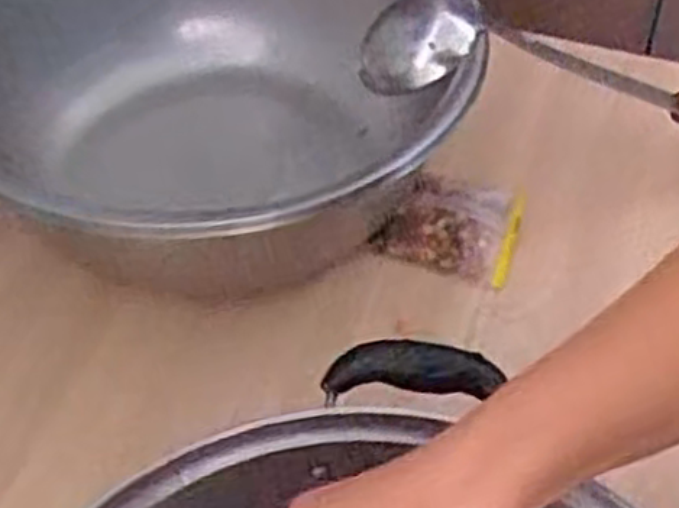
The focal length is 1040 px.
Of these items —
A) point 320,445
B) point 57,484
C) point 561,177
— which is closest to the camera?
point 320,445

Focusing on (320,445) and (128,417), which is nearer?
(320,445)

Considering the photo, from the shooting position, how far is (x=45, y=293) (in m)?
0.529

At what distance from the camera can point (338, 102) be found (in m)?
0.642

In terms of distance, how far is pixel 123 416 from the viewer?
52.4cm

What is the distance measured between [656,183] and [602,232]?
0.052 m

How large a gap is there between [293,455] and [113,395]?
5.70 inches

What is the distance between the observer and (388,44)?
0.550m

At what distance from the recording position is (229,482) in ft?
1.338

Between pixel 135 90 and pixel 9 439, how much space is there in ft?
0.775

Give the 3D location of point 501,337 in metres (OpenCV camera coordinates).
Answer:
(0.088, 0.045, 0.559)

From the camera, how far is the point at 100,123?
647mm

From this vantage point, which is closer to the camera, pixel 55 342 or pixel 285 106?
pixel 55 342

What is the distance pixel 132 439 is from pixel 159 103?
0.223 m

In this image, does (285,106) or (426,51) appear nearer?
(426,51)

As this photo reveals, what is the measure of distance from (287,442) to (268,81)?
0.987 feet

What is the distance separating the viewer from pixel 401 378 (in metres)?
0.434

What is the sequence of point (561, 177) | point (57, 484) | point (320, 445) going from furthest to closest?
point (561, 177) → point (57, 484) → point (320, 445)

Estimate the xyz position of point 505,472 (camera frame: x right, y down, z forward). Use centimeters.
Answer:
(5.2, 6.9, 32.5)

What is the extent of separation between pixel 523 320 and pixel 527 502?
0.783 feet

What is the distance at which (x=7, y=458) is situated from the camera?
19.81 inches

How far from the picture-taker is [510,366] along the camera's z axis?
1.841 feet

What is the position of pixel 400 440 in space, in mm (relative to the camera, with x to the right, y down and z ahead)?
(24, 75, 417)
